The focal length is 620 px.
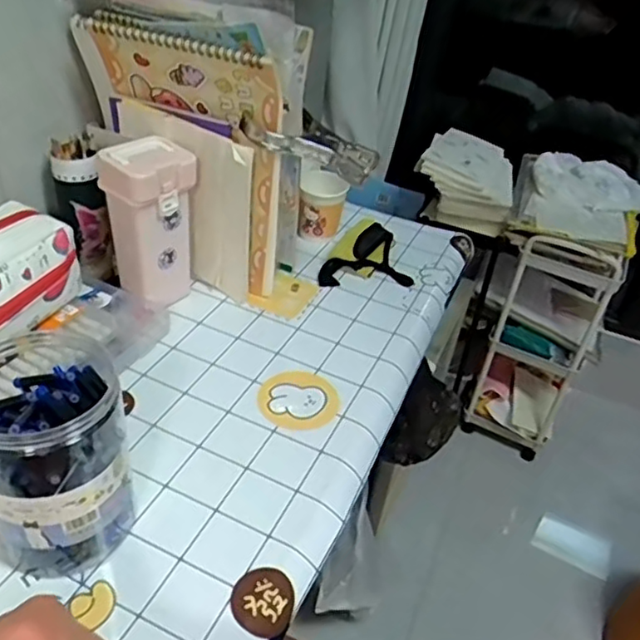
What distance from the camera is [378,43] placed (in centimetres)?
145.3

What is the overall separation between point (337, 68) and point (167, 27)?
93.9 cm

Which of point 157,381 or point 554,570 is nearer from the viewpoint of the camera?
point 157,381

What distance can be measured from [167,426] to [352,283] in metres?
0.32

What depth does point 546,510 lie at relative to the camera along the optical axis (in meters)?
1.60

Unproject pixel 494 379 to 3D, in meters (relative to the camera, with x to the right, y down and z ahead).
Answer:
(0.455, 0.155, 1.604)

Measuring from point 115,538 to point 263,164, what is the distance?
15.07 inches

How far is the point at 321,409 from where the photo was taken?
609 mm

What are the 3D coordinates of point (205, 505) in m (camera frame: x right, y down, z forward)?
(-0.094, 0.153, 0.507)

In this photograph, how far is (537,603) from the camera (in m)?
1.54

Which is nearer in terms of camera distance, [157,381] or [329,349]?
[157,381]

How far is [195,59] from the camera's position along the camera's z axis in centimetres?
57.7

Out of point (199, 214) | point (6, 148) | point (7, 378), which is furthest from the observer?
point (199, 214)

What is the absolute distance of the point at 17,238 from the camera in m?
0.55

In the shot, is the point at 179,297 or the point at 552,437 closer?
the point at 179,297

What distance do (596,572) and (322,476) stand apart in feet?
4.58

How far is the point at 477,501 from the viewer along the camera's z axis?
163.1 centimetres

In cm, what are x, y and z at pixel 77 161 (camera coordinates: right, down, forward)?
(-24.7, -16.1, 62.8)

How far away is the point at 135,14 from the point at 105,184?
16.8 centimetres

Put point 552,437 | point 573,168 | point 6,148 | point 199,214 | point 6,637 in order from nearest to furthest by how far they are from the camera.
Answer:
point 6,637, point 6,148, point 199,214, point 573,168, point 552,437

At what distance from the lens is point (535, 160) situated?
149.8 cm

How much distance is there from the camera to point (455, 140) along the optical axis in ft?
4.78

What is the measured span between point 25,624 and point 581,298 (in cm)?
151.9
